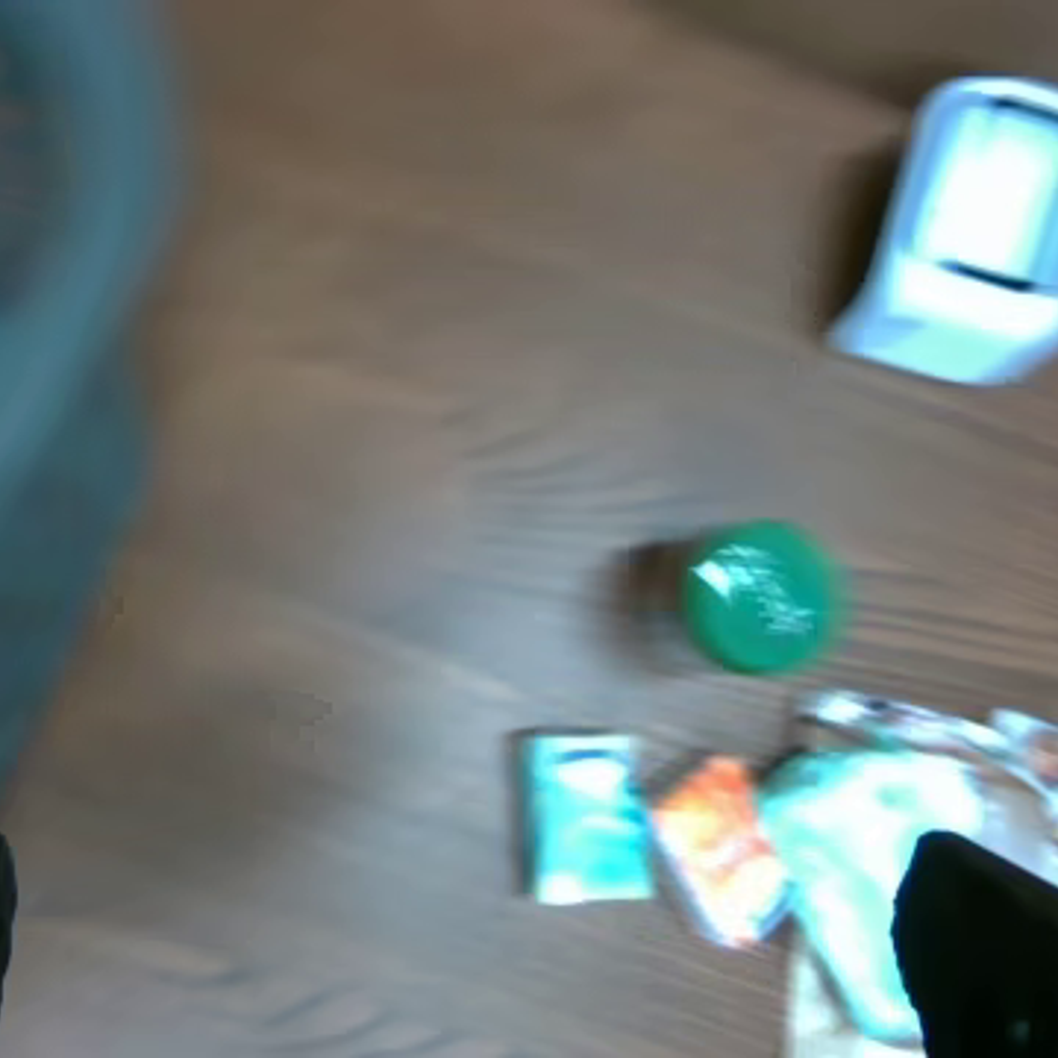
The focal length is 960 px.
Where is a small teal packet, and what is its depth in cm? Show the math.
Pixel: (589, 809)
Endpoints: (584, 736), (594, 900)
Size in pixels = sqrt((594 - 584)**2 + (900 - 736)**2) = 164 px
Physical size ~ 7.2 cm
Distance = focal length * physical size / size in pixels = 960 * 7.2 / 164 = 42.1 cm
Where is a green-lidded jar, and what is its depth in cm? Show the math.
Pixel: (756, 598)
Endpoints: (680, 598), (841, 598)
Size in pixels = 841 - 680 = 161 px
Physical size ~ 6.9 cm
Distance = focal length * physical size / size in pixels = 960 * 6.9 / 161 = 41.1 cm
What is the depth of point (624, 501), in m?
0.487
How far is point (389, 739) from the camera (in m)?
0.455
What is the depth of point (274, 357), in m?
0.479
